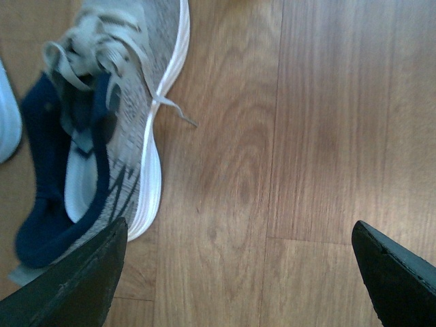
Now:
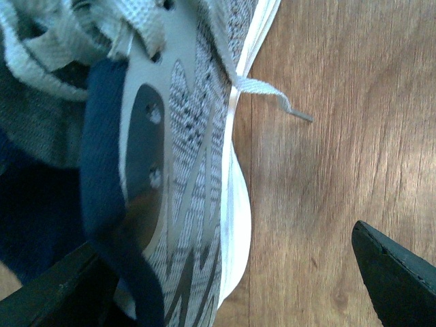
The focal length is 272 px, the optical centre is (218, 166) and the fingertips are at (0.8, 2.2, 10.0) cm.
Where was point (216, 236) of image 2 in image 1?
[137, 167]
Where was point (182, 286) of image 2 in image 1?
[118, 180]
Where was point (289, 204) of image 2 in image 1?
[184, 173]
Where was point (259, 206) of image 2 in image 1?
[167, 175]
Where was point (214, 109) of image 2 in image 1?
[142, 104]
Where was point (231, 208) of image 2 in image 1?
[149, 164]
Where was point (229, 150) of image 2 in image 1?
[148, 130]
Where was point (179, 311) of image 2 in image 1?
[115, 194]
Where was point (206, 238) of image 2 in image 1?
[132, 164]
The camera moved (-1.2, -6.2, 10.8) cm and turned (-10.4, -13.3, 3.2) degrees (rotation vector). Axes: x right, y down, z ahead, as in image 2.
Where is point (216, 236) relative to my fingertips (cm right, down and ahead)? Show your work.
Same point in image 1: (137, 167)
Lens distortion: small
Corrected for the turn = (137, 167) rotated by (10.4, 13.3, -3.2) degrees = (201, 121)
Disparity in y = 121 − 236 = -115 px
Pixels from centre = 121 − 166 = -45 px
Depth = (focal length × move down − pixels from centre × move ahead) ÷ disparity = (272 × (-6.2) − (-45) × 10.8) ÷ (-115) = (-1686.4 − (-486)) ÷ (-115) = -1200.4 ÷ (-115) = 10.4 cm
Right of the camera = (x − centre x) × depth ÷ focal length = (216 − 218) × 10.4 ÷ 272 = -0.1 cm
Down from the camera = (y − centre y) × depth ÷ focal length = (236 − 166) × 10.4 ÷ 272 = 2.7 cm
Offset = (right, down, depth) − fingertips = (-0.1, 2.7, 10.4) − (0.8, 2.2, 10.0) = (-0.9, 0.5, 0.4) cm
Between the fingers? yes
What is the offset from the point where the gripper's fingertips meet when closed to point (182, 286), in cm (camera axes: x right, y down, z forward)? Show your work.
Same point in image 1: (118, 180)
Lens distortion: small
Corrected for the turn = (118, 180) rotated by (10.4, 13.3, -3.2) degrees = (184, 134)
Disparity in y = 134 − 286 = -152 px
Pixels from centre = 134 − 166 = -32 px
Depth = (focal length × move down − pixels from centre × move ahead) ÷ disparity = (272 × (-6.2) − (-32) × 10.8) ÷ (-152) = (-1686.4 − (-345.6)) ÷ (-152) = -1340.8 ÷ (-152) = 8.8 cm
Right of the camera = (x − centre x) × depth ÷ focal length = (182 − 218) × 8.8 ÷ 272 = -1.2 cm
Down from the camera = (y − centre y) × depth ÷ focal length = (286 − 166) × 8.8 ÷ 272 = 3.9 cm
Offset = (right, down, depth) − fingertips = (-1.2, 3.9, 8.8) − (0.8, 2.2, 10.0) = (-2.0, 1.7, -1.2) cm
Between the fingers? yes
